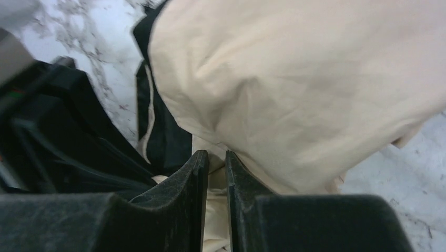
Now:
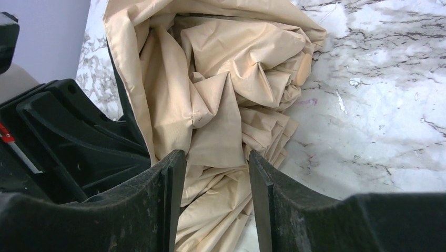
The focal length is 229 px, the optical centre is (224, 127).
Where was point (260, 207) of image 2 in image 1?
on the gripper
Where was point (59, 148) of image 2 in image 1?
moved
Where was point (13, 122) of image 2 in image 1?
moved
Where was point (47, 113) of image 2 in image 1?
moved
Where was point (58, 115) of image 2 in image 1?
moved
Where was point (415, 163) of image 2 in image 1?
out of view
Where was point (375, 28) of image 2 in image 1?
out of view
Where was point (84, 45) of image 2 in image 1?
out of view
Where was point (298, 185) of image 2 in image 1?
on the gripper
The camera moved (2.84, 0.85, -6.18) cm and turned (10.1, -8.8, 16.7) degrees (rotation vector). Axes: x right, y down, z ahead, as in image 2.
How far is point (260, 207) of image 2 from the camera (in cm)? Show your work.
Same point in image 1: it moves with the camera, so can't triangulate
Depth by eye ≈ 10.3 cm
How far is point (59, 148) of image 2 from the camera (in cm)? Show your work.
Same point in image 1: it moved, so can't triangulate
Depth by eye ≈ 16.5 cm
